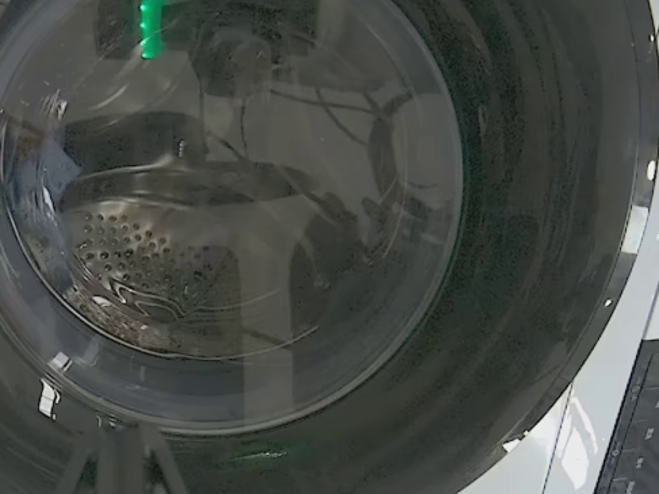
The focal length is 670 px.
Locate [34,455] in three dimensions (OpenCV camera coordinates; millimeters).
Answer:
(-177, 128, 365)

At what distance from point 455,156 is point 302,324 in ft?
0.407

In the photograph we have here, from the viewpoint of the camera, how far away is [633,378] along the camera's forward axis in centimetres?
44.8

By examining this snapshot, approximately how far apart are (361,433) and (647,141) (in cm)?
20.5

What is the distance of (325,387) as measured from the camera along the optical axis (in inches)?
16.06

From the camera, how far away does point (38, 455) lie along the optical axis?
14.39 inches

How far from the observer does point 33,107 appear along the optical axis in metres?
0.352

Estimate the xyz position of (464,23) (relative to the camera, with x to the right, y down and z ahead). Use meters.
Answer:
(0.060, -0.104, 0.352)

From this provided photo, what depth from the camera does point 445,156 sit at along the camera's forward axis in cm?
38.5

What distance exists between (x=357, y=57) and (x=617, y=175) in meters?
0.134

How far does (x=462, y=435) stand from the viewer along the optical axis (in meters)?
0.399

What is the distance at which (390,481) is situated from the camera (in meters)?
0.404

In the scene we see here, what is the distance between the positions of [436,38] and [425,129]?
1.78 inches

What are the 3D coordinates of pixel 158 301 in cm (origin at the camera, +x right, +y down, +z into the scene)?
(-10.4, 3.3, 39.9)

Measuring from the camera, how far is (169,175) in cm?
38.0

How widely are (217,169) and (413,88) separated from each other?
11.0cm

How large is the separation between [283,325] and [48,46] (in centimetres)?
21.0

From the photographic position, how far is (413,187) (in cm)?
39.0

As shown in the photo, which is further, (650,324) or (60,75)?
(650,324)
